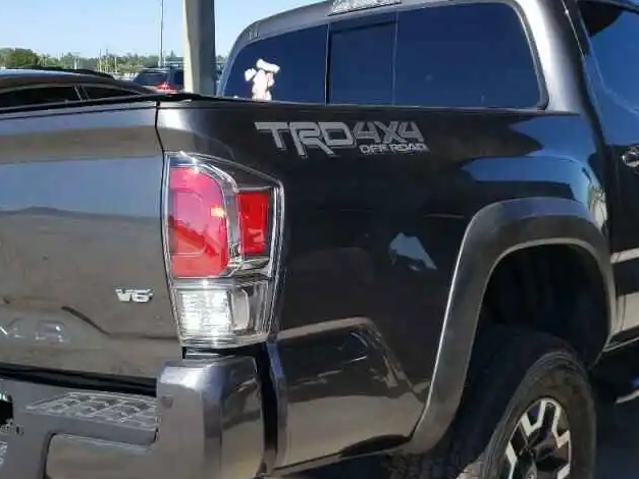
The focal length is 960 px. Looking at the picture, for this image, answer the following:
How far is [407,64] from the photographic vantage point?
3.82 m

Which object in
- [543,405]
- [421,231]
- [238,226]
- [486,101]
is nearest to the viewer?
[238,226]

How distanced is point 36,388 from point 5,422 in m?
0.20

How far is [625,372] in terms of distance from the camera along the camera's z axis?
12.1 ft

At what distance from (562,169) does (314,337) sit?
129 cm

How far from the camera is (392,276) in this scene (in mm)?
2397

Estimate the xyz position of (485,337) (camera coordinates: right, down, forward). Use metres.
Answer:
(0.50, 0.30, 2.92)

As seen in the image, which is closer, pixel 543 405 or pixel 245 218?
pixel 245 218

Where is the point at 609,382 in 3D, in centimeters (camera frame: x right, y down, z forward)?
(107, 53, 355)

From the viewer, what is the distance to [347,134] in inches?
93.0

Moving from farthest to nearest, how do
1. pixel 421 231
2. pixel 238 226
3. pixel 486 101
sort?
1. pixel 486 101
2. pixel 421 231
3. pixel 238 226

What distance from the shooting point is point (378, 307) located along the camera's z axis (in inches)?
92.8

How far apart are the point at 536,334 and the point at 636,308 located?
86cm

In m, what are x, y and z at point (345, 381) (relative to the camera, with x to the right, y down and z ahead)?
(0.06, 0.34, 2.29)

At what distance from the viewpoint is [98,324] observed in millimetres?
2310

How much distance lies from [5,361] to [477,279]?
1296 mm

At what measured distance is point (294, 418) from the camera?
7.16 ft

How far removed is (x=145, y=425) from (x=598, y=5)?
8.43 ft

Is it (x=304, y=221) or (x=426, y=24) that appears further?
(x=426, y=24)

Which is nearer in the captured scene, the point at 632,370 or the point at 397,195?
the point at 397,195

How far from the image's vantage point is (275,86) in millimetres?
4322

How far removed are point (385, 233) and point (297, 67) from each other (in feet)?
6.59

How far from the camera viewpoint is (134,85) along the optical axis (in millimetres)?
6154
